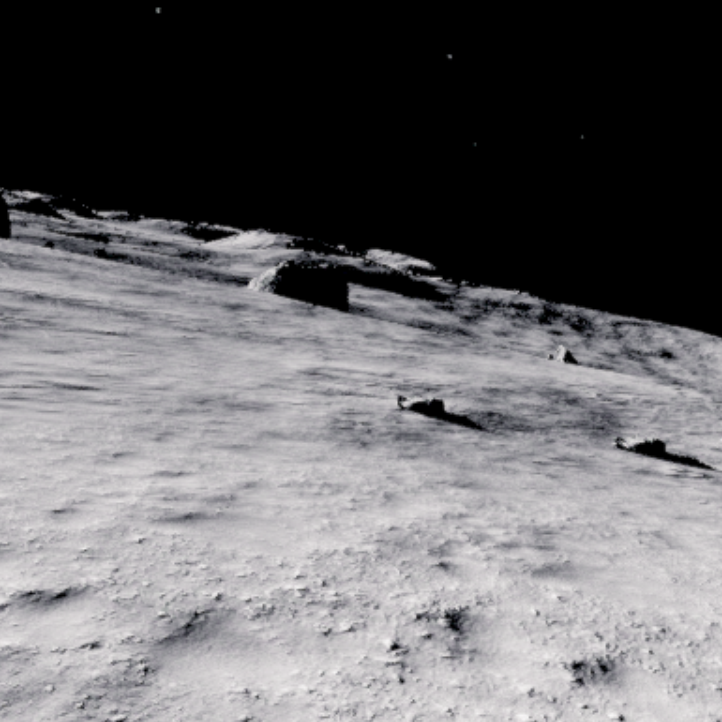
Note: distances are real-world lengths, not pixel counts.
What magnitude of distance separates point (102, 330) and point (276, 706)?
71.6ft

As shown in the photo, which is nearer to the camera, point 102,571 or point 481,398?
point 102,571

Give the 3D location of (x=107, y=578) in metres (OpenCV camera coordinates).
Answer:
(-2.11, 1.78, 5.04)

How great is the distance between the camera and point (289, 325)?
140 ft

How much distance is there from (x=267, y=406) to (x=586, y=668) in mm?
11696

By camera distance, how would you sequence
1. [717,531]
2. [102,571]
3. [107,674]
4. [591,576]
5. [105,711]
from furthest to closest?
1. [717,531]
2. [591,576]
3. [102,571]
4. [107,674]
5. [105,711]

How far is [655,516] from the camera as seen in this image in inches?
450

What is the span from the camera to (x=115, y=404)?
12.5 metres

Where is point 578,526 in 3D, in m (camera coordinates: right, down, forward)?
(3.22, 2.42, 9.69)

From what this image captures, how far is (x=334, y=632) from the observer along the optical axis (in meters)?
4.80

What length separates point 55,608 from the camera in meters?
4.44

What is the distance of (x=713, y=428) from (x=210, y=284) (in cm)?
4997

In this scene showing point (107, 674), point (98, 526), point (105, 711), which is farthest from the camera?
point (98, 526)

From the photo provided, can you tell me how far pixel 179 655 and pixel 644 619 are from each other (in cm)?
434

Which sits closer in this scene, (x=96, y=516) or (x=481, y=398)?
(x=96, y=516)

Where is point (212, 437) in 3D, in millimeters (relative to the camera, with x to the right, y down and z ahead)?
(-2833, 1423, 11384)

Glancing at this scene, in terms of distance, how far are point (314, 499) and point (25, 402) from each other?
645 centimetres

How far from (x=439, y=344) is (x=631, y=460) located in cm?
3219

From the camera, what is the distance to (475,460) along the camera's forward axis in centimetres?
1417

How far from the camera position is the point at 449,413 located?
68.8ft

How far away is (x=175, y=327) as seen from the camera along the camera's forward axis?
28892 millimetres

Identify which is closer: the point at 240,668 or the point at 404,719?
the point at 404,719

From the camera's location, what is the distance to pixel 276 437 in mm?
12457
